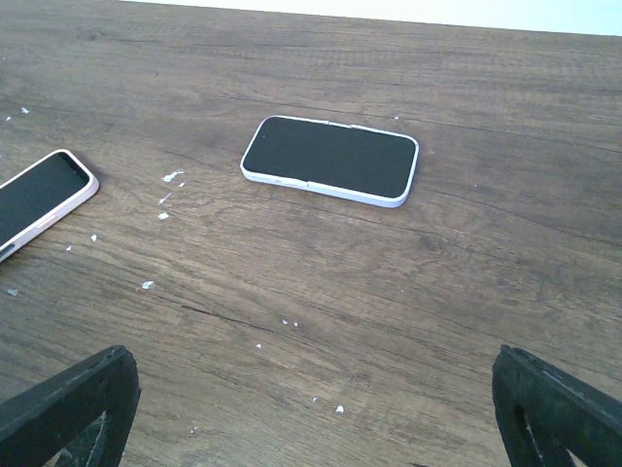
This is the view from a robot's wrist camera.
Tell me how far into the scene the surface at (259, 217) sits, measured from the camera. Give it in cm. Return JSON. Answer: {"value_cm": 32.8}
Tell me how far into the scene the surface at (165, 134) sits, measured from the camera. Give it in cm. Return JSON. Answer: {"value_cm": 39.4}
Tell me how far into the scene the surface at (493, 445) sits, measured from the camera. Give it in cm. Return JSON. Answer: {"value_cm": 22.4}
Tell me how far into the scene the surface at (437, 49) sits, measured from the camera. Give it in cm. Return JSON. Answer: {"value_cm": 42.2}
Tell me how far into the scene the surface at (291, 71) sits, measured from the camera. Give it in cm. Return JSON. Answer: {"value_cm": 42.7}
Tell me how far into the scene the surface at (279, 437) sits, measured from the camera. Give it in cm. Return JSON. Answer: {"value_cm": 23.8}
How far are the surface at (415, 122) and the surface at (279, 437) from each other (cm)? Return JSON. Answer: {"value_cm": 29.6}
